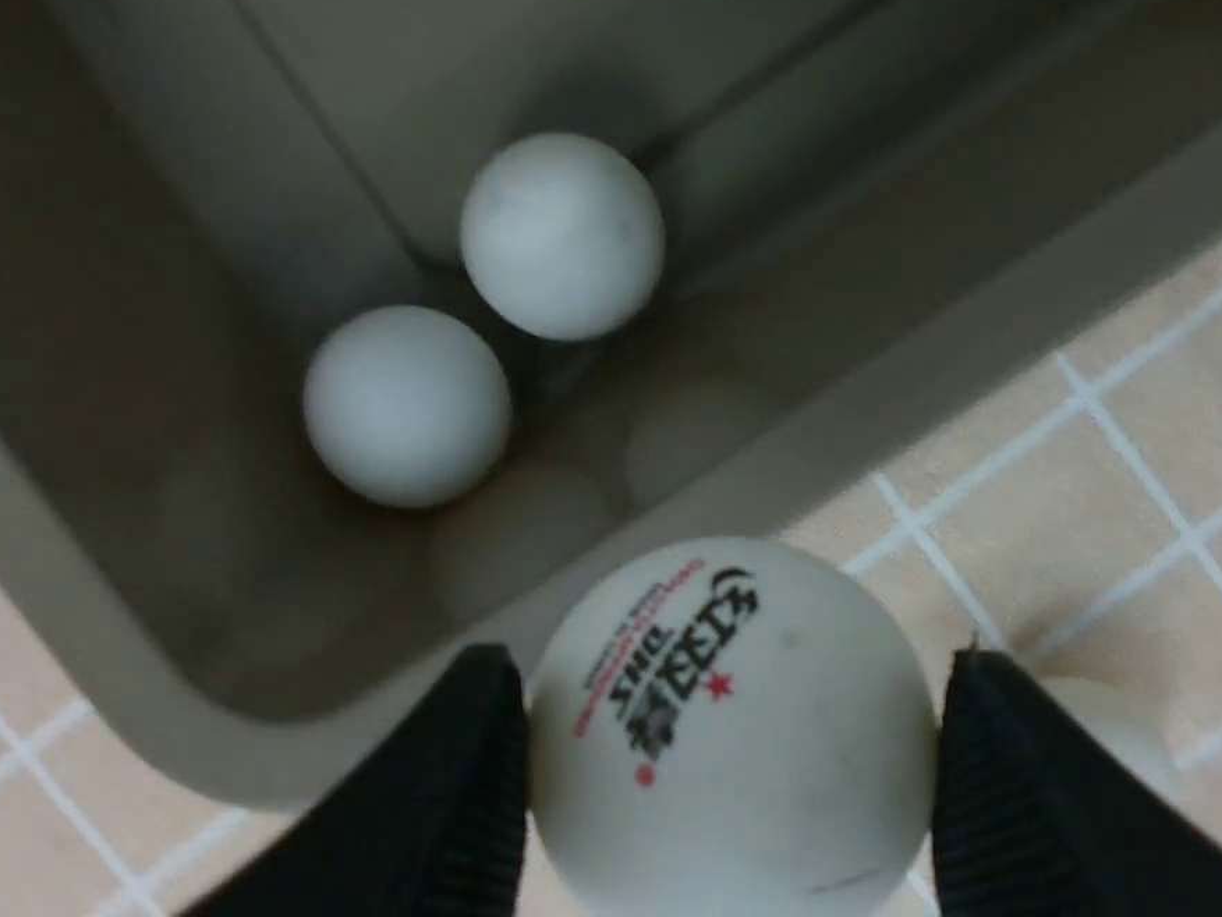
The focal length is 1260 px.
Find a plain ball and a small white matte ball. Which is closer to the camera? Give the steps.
Plain ball: at (406, 403), depth ≈ 23.9 cm
Small white matte ball: at (730, 737), depth ≈ 10.2 cm
Comparison: 10.2 < 23.9
Closer: small white matte ball
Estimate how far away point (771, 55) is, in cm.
26.7
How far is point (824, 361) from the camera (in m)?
0.201
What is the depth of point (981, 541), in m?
0.279
